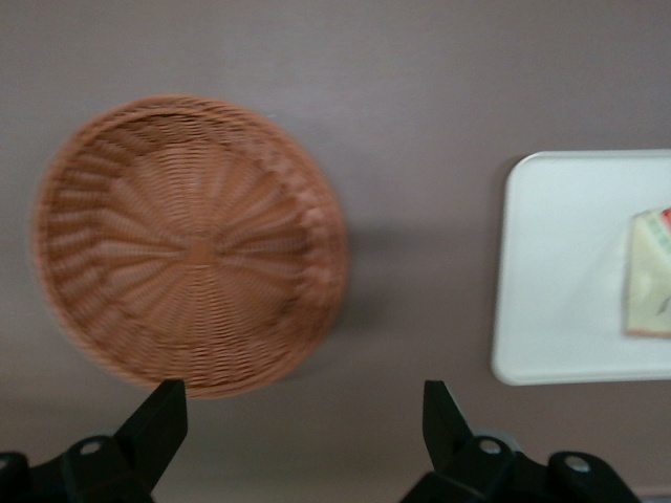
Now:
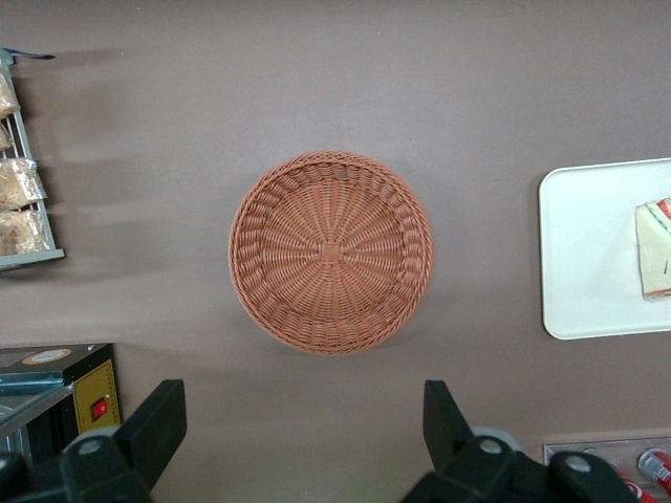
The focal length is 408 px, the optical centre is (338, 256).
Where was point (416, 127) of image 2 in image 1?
[338, 71]
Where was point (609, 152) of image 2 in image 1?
[609, 134]
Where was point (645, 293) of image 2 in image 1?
[627, 330]
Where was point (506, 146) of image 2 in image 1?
[468, 112]
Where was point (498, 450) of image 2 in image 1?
on the gripper
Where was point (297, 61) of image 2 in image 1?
out of view
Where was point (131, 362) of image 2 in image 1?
out of view
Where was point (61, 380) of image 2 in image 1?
out of view
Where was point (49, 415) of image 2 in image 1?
out of view
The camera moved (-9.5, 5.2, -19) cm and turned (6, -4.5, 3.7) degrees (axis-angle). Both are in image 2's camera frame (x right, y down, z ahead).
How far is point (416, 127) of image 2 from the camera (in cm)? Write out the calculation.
In image 1: (338, 71)
Lens distortion: small
Without the rotation = (338, 71) rotated by (-6, 4.5, -3.7) degrees = (359, 119)
Disparity in x = 359 − 416 = -57 px
Pixels from centre = 359 − 338 = 21 px
Depth = (focal length × move right − pixels from centre × move ahead) / disparity = (408 × (-9.5) − 21 × (-19)) / (-57) = (-3876 − (-399)) / (-57) = -3477 / (-57) = 61.0 cm
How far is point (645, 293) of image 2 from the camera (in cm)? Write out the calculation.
In image 1: (627, 330)
Lens distortion: small
Without the rotation = (627, 330) rotated by (-6, 4.5, -3.7) degrees = (692, 360)
Disparity in y = 360 − 293 = 67 px
Pixels from centre = 360 − 256 = 104 px
Depth = (focal length × move down − pixels from centre × move ahead) / disparity = (408 × 5.2 − 104 × (-19)) / 67 = (2121.6 − (-1976)) / 67 = 4097.6 / 67 = 61.2 cm
